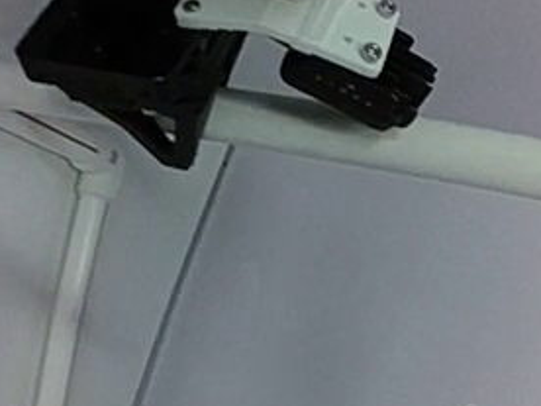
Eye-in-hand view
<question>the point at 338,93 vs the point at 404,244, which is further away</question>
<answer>The point at 404,244.</answer>
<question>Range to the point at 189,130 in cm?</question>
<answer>27.4 cm.</answer>
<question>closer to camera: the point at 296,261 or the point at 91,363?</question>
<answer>The point at 91,363.</answer>
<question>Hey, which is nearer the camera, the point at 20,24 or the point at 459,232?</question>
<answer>The point at 20,24.</answer>
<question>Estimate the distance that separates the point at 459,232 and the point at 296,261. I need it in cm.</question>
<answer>18.7 cm.</answer>
